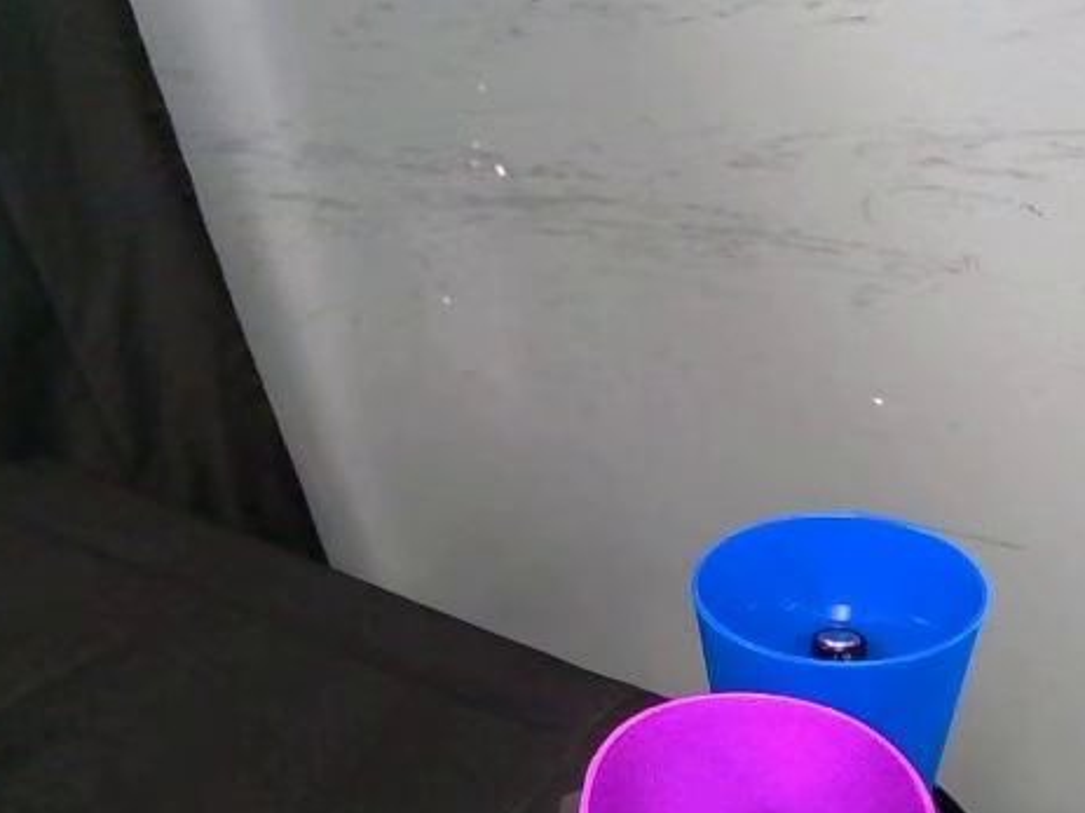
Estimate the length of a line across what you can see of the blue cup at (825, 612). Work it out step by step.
True size ≈ 6.2 cm
Edges: (703, 560), (964, 671)
Size in pixels = √((964 - 703)² + (671 - 560)²) = 284 px
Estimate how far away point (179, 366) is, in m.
0.83
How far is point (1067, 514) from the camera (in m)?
0.59
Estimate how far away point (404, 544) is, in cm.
102.0
